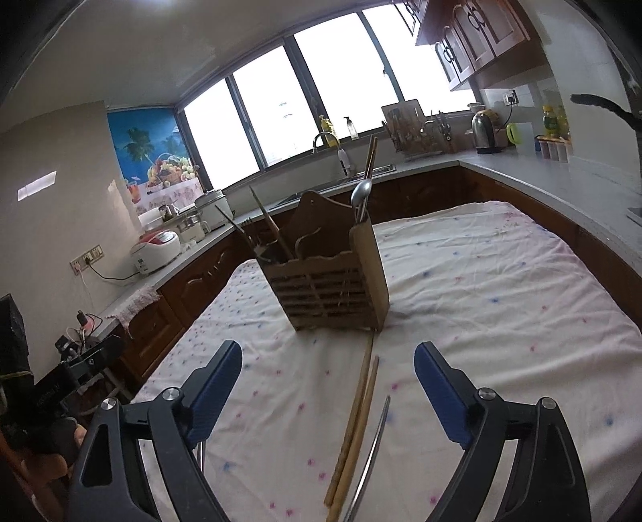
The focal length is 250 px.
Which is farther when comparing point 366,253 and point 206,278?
point 206,278

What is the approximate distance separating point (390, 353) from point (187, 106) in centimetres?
283.7

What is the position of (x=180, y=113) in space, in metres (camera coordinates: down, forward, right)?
(-1.669, 1.811, -1.493)

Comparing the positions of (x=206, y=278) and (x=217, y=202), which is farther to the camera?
(x=217, y=202)

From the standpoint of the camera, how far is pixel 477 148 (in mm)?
1047

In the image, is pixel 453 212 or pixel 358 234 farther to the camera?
pixel 453 212

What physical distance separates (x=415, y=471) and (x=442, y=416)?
0.414 ft

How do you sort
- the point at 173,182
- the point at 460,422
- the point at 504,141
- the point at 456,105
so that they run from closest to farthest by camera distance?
1. the point at 460,422
2. the point at 504,141
3. the point at 456,105
4. the point at 173,182

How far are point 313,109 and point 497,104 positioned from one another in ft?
4.713

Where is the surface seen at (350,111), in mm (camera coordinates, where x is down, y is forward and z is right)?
(-1296, 1639, 201)

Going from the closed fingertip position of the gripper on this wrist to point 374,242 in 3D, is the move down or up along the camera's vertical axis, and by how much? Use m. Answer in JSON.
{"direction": "up", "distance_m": 0.078}

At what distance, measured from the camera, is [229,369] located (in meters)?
0.094

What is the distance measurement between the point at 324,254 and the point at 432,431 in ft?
0.807

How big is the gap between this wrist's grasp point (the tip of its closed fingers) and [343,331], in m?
0.209

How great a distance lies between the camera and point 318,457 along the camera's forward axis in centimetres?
18.2

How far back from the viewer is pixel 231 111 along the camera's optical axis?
180.5cm

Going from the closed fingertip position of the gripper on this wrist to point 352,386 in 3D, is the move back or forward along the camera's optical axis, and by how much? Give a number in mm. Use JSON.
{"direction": "forward", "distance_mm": 118}

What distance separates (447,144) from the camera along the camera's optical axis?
4.301 ft

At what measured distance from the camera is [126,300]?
85.9cm

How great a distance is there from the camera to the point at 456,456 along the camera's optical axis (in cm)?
13.6

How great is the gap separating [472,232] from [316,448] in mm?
467

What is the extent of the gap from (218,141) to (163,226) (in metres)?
1.072

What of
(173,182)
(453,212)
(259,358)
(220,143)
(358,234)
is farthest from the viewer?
(220,143)

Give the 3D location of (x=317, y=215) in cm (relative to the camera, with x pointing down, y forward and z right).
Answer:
(-8.2, 32.9, -1.1)

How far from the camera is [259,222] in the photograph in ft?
4.847

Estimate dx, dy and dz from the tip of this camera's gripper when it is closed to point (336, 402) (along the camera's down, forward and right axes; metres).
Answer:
(0.096, 0.106, 0.010)

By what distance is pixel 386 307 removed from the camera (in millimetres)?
334
